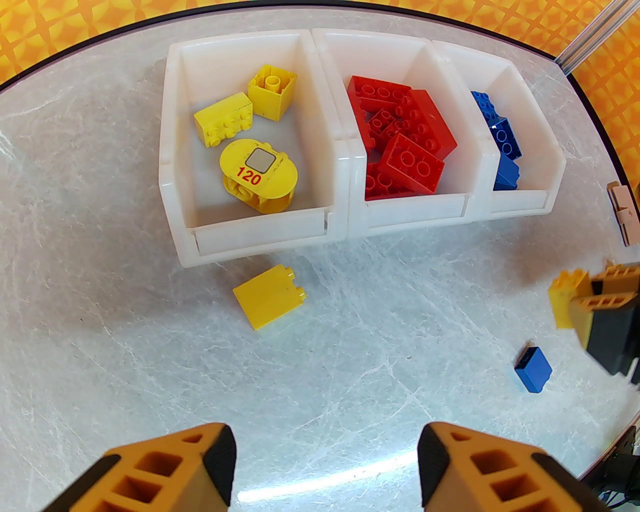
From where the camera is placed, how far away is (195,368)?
234 millimetres

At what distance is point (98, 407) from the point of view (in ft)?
0.691

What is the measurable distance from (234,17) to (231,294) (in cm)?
35.1

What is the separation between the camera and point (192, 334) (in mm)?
240

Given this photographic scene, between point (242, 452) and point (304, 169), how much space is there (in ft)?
0.781

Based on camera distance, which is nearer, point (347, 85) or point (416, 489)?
point (416, 489)

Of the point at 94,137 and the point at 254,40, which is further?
the point at 94,137

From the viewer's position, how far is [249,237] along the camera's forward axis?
0.222m

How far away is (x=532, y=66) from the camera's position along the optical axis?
16.51 inches

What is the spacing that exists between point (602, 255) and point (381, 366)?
379 millimetres

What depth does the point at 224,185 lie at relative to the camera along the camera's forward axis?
26.1cm

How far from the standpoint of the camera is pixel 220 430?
0.081m

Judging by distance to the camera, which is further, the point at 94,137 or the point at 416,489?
the point at 94,137

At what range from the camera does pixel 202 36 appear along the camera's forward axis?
30.7 centimetres

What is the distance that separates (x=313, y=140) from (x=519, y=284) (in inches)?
9.66

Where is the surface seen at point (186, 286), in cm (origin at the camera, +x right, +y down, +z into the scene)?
(-10.2, 1.4, 24.7)

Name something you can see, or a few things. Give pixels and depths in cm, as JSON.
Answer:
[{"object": "bins", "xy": [410, 212], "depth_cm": 24.6}]

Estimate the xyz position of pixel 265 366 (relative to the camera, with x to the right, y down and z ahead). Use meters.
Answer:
(-0.039, 0.074, 0.244)
